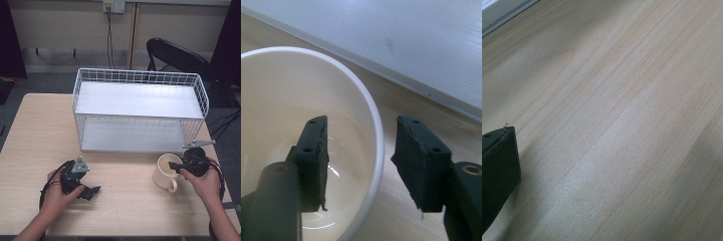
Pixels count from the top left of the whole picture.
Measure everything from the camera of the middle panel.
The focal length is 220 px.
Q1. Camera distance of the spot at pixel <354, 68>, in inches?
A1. 7.5 inches

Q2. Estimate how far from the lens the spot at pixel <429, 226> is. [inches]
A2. 5.6 inches

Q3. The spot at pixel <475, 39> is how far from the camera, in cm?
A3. 18.0 centimetres

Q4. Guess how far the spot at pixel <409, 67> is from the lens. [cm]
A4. 17.0 centimetres

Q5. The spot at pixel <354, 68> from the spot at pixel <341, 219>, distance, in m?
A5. 0.120 metres

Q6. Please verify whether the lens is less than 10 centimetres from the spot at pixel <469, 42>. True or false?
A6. false

